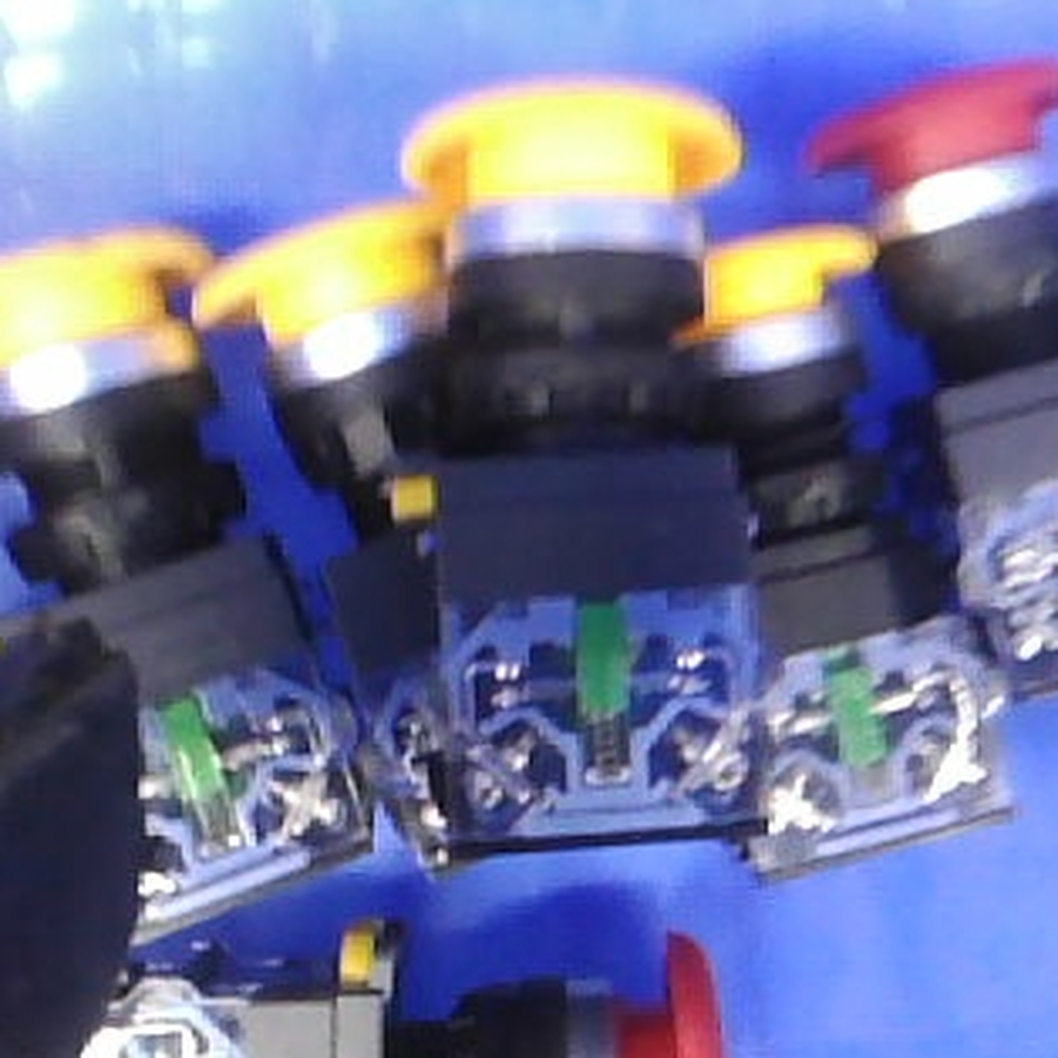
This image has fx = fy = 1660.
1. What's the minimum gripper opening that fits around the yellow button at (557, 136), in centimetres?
1.2 cm.
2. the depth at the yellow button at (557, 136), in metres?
0.178 m.
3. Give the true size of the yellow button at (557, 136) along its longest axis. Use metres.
0.037 m.
